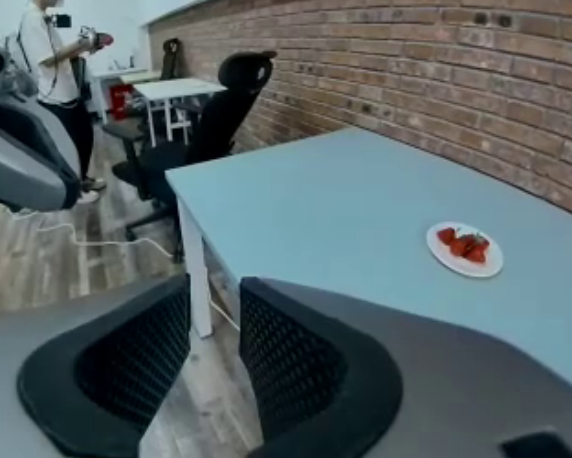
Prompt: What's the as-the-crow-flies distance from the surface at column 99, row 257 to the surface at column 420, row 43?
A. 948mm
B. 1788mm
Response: B. 1788mm

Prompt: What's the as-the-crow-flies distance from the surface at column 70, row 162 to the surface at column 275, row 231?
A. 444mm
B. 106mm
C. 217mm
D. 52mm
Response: A. 444mm

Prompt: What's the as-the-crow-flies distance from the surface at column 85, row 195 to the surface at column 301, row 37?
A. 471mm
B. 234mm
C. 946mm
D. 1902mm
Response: D. 1902mm

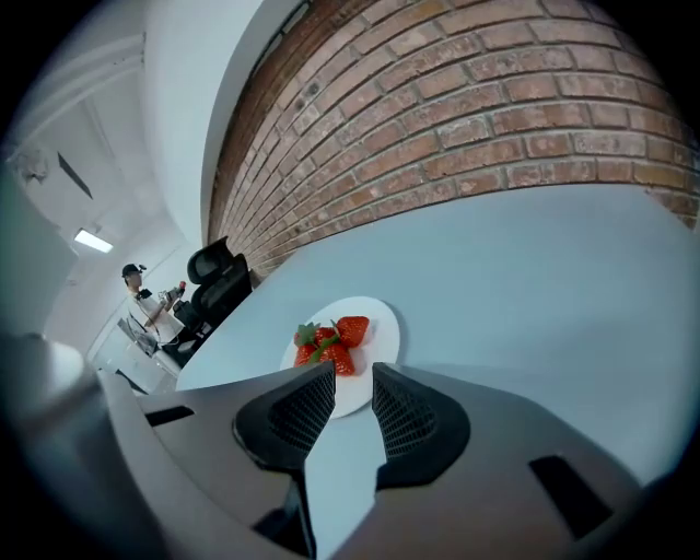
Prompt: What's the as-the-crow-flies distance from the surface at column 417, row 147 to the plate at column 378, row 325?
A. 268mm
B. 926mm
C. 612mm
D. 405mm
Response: D. 405mm

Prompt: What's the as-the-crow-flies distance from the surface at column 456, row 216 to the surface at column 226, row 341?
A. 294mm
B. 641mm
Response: B. 641mm

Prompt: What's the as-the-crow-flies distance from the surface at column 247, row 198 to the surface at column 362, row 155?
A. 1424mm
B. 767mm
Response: B. 767mm

